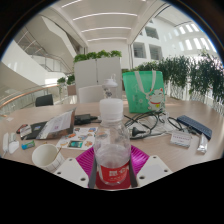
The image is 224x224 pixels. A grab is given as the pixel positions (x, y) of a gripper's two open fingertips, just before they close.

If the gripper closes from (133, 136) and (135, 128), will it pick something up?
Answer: Yes

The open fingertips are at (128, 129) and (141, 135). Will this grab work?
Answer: No

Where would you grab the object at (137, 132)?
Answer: [[132, 137], [138, 128]]

